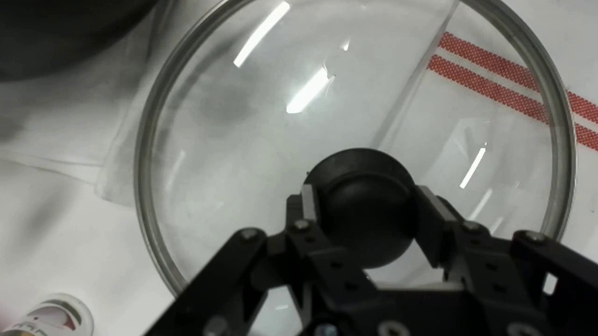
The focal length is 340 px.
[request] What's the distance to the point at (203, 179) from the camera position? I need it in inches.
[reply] 9.0 inches
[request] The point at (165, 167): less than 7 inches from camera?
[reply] Nope
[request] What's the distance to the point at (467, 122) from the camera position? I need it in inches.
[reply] 8.7 inches
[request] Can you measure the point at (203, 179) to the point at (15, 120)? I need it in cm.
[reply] 12.8 centimeters
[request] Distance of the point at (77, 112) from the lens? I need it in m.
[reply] 0.223 meters
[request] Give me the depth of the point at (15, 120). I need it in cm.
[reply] 22.4 centimeters
